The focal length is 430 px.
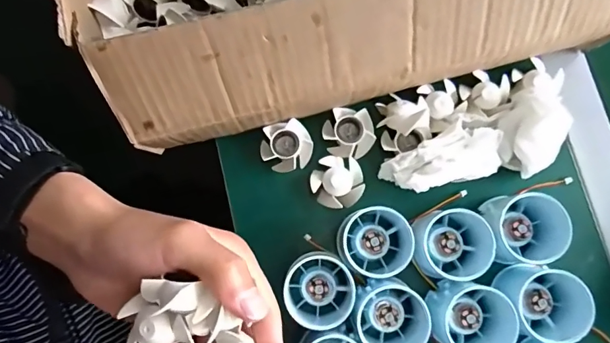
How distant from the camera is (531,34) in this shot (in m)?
0.320

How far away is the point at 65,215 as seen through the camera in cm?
25.6

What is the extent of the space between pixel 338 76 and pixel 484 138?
0.406ft

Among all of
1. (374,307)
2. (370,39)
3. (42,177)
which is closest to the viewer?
(42,177)

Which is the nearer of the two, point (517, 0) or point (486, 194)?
point (517, 0)

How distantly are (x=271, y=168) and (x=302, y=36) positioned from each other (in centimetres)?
12.5

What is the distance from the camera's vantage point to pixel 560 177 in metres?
0.368

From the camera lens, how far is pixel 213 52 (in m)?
0.285

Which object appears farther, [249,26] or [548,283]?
[548,283]

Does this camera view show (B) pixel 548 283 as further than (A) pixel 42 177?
Yes

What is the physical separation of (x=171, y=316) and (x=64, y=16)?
20.1 centimetres

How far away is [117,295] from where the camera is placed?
0.265 meters

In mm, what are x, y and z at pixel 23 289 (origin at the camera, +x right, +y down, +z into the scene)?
(-272, 114, 415)

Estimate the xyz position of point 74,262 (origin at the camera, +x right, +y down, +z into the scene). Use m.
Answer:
(-0.139, 0.055, 0.260)

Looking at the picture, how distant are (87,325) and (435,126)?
0.400m

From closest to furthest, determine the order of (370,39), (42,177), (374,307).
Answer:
(42,177), (370,39), (374,307)

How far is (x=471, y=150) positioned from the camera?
33.6 cm

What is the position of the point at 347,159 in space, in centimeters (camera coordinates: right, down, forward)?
(3.6, -1.0, 36.2)

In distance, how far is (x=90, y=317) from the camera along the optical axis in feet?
1.477

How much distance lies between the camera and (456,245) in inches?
12.98

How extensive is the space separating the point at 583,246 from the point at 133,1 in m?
0.418

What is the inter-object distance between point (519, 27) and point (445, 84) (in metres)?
0.075

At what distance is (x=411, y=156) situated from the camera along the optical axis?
340 millimetres
